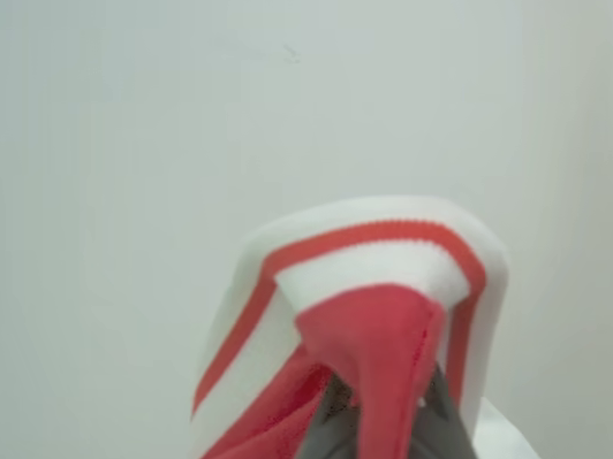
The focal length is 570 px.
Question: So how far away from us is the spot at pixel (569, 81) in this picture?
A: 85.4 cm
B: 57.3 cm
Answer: A

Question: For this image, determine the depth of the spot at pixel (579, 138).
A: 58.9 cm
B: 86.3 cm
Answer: B

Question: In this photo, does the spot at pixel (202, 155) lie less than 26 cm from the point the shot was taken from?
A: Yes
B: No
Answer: B

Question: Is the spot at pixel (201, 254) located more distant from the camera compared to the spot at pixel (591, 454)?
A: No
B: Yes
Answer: A

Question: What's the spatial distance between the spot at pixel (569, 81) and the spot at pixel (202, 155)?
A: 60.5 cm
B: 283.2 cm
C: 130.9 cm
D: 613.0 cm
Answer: A

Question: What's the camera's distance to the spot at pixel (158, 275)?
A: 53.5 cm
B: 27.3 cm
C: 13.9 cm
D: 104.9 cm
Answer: A

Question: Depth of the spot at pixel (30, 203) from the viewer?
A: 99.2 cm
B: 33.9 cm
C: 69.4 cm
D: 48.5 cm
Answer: D

